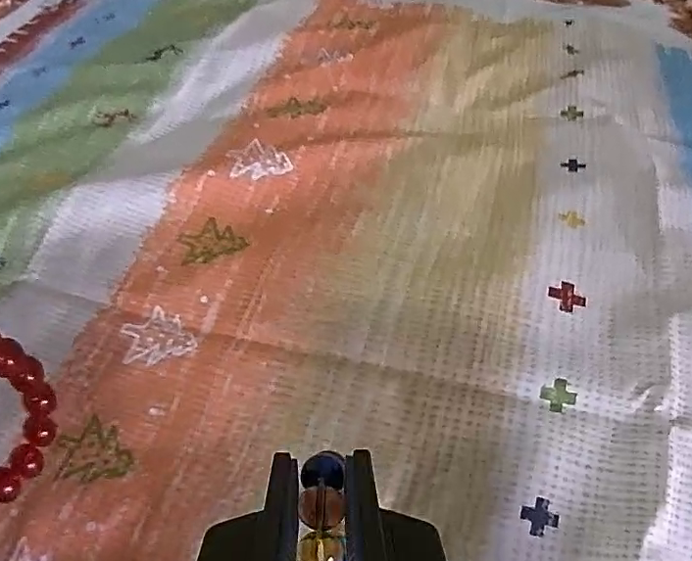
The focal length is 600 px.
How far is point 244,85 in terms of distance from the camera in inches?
17.04

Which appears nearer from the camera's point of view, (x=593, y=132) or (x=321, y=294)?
(x=321, y=294)

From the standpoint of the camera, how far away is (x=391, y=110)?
0.402 meters

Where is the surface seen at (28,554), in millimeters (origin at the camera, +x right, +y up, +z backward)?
(-132, -112, -207)

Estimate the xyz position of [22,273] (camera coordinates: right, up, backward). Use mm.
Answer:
(-187, 7, -314)

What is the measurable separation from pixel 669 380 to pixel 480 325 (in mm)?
94

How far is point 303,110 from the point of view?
0.405 meters

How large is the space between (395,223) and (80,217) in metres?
0.188

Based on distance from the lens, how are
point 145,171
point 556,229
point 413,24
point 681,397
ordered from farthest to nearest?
point 413,24 → point 145,171 → point 556,229 → point 681,397

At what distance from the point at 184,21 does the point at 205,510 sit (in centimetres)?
46.1

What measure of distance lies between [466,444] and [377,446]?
36 millimetres

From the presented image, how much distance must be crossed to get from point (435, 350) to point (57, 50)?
1.592ft

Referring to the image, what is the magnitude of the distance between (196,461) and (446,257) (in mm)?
158

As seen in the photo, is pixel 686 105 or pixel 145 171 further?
pixel 686 105

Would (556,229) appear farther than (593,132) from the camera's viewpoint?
No

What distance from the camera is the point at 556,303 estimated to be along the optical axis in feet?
0.921

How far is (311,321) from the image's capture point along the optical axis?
0.930 feet

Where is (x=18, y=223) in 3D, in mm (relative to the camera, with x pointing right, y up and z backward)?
(-207, 40, -342)

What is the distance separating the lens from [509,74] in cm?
43.0

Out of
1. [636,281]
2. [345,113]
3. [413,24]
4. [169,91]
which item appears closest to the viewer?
[636,281]

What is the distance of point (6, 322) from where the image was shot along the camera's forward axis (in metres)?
0.291

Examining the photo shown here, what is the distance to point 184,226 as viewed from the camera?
335 millimetres

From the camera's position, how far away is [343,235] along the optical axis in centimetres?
32.1
